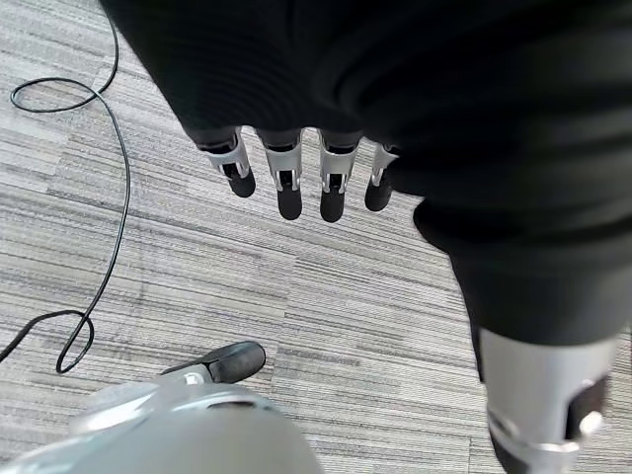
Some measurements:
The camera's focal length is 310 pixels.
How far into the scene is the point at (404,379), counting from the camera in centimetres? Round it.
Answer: 64 cm
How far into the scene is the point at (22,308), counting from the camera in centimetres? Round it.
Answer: 48 cm
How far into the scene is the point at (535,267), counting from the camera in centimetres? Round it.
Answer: 5 cm
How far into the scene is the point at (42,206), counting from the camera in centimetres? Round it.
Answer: 52 cm
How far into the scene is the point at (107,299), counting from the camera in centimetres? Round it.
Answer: 52 cm
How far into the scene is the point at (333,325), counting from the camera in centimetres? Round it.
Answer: 61 cm
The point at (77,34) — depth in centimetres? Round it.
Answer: 58 cm
